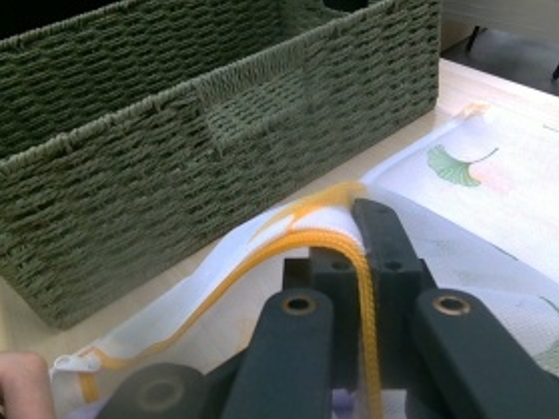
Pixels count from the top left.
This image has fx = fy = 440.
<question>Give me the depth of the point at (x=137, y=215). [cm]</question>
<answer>29.5cm.</answer>
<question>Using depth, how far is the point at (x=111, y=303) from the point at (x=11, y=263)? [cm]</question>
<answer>7.2cm.</answer>
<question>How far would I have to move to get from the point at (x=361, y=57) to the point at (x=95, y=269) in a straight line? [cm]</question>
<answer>24.8cm.</answer>
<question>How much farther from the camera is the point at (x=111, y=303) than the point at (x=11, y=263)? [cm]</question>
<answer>5.0cm.</answer>
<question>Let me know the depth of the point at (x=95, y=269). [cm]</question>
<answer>29.6cm.</answer>
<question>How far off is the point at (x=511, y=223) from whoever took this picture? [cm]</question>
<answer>29.2cm.</answer>
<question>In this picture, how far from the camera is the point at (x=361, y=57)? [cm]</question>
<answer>33.6cm.</answer>
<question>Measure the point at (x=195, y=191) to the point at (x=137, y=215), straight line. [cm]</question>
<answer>4.2cm.</answer>
